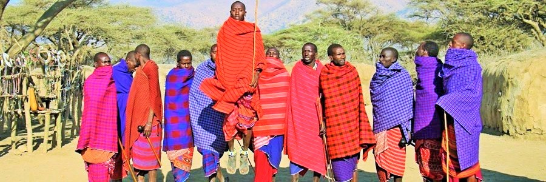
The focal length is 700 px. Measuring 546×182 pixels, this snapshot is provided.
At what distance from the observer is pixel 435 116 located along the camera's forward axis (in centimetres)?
618

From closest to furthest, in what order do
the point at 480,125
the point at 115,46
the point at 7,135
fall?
1. the point at 480,125
2. the point at 7,135
3. the point at 115,46

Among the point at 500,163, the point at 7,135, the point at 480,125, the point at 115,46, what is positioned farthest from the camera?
the point at 115,46

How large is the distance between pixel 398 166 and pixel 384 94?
663 mm

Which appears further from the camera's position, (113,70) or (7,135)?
(7,135)

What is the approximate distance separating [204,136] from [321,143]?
1.16 m

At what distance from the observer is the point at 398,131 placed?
20.7 feet

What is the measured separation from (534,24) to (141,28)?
17.2 m

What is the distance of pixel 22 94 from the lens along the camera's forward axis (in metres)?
11.3

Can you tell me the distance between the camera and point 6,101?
11.0m

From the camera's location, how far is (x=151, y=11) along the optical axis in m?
33.8

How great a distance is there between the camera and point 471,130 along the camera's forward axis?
18.8 ft

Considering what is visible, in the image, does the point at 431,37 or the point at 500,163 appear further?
the point at 431,37

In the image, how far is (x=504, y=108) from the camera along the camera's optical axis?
1243 centimetres

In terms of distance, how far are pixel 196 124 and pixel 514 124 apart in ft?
24.2

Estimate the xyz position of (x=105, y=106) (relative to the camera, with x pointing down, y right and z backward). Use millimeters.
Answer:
(142, -1529, -6402)

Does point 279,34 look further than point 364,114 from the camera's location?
Yes

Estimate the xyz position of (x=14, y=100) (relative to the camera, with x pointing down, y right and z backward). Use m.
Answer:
(0.15, -4.16, -11.27)

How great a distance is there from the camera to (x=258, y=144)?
629 cm

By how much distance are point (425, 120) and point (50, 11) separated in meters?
8.61

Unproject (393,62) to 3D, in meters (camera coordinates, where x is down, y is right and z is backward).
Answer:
(-0.26, 1.09, -6.34)

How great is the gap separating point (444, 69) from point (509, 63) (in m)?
7.34

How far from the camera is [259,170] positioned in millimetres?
6328
